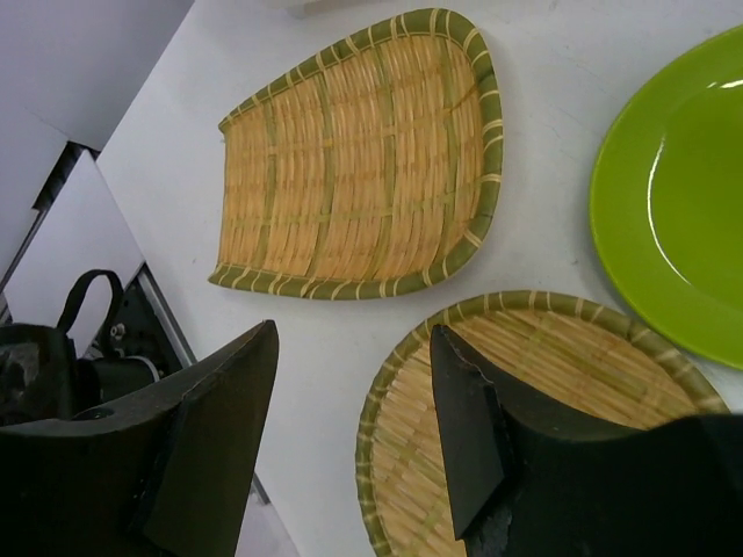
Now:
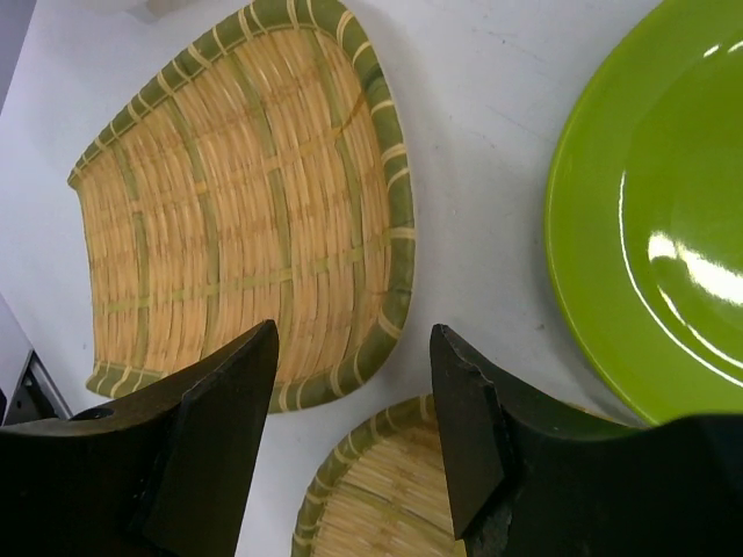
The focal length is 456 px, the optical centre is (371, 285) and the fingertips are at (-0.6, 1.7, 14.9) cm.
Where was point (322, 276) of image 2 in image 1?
[417, 213]
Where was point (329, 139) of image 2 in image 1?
[439, 117]
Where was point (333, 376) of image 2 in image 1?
[425, 273]
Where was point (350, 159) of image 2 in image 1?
[453, 131]
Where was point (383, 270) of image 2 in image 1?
[471, 205]
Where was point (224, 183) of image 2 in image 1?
[347, 141]
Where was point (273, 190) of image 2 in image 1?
[386, 150]
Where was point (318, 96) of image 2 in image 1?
[437, 86]
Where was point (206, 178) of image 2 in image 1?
[333, 135]
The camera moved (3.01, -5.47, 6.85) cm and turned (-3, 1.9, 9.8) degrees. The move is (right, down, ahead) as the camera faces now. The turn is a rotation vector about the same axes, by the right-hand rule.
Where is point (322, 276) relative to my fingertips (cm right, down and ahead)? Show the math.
In image 1: (417, 213)
Lens distortion: small
Without the rotation = (417, 213) rotated by (3, -1.9, -9.8) degrees = (387, 183)
Shift in y = 183 - 276 = -93 px
Pixels from centre = 183 - 285 = -102 px
Depth = (focal length × move down - pixels from centre × move ahead) / shift = (456 × (-5.47) - (-102) × 6.85) / (-93) = (-2494.32 - (-698.7)) / (-93) = -1795.62 / (-93) = 19.3 cm
Right of the camera = (x - centre x) × depth / focal length = (322 - 371) × 19.3 / 456 = -2.1 cm
Down from the camera = (y - centre y) × depth / focal length = (276 - 285) × 19.3 / 456 = -0.4 cm
From the fingertips = (right, down, depth) - fingertips = (-2.1, -0.4, 19.3) - (-0.6, 1.7, 14.9) = (-1.5, -2.1, 4.4) cm
Would the fingertips close on that exact spot? no
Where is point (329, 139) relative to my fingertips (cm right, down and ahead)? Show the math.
In image 1: (439, 117)
Lens distortion: small
Without the rotation = (439, 117) rotated by (3, -1.9, -9.8) degrees = (393, 82)
Shift in x = 393 - 329 = 64 px
Pixels from centre = 393 - 371 = 22 px
Depth = (focal length × move right - pixels from centre × move ahead) / shift = (456 × 3.01 - 22 × 6.85) / 64 = (1372.56 - 150.7) / 64 = 1221.86 / 64 = 19.1 cm
Right of the camera = (x - centre x) × depth / focal length = (329 - 371) × 19.1 / 456 = -1.8 cm
Down from the camera = (y - centre y) × depth / focal length = (139 - 285) × 19.1 / 456 = -6.1 cm
From the fingertips = (right, down, depth) - fingertips = (-1.8, -6.1, 19.1) - (-0.6, 1.7, 14.9) = (-1.2, -7.8, 4.2) cm
Would the fingertips close on that exact spot? no
